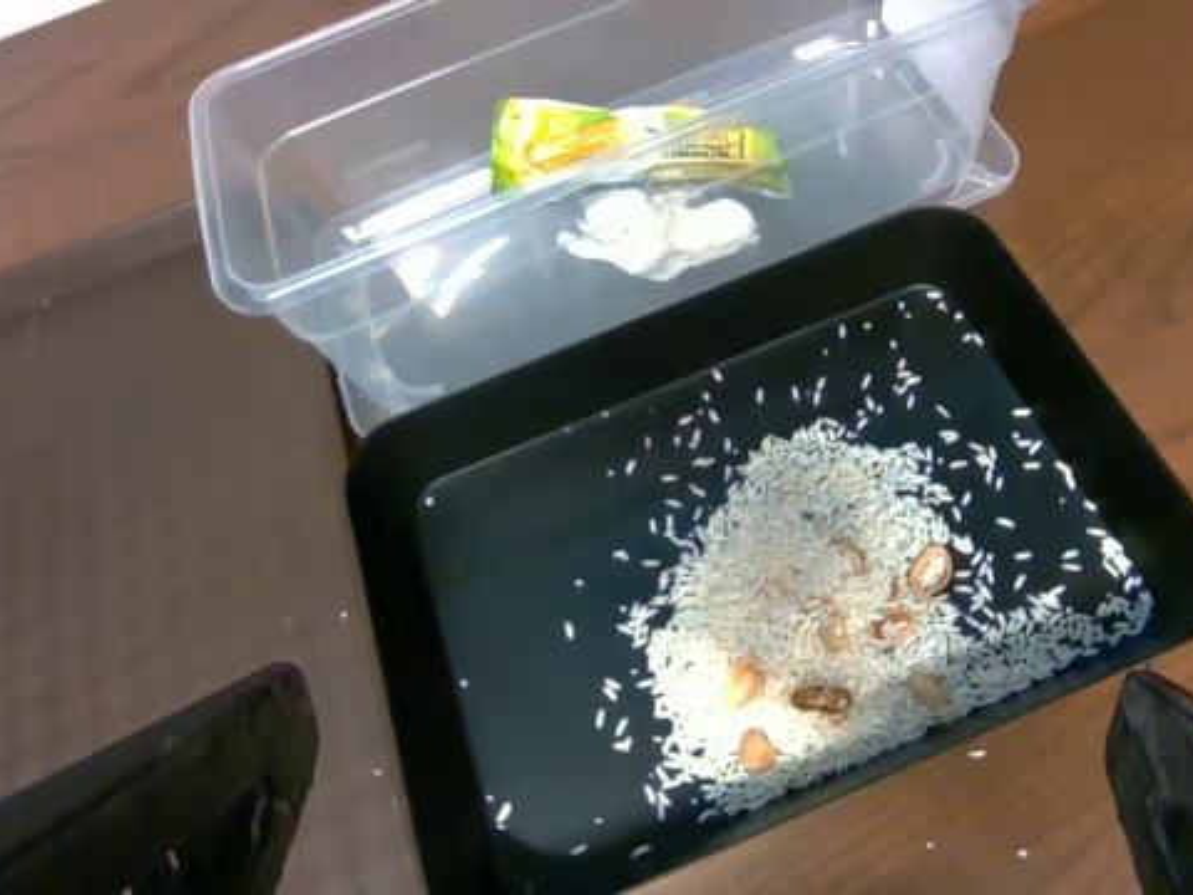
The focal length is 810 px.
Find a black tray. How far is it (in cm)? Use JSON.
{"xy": [495, 495], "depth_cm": 33.1}
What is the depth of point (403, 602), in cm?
30.9
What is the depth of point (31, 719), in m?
0.315
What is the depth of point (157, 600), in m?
0.331
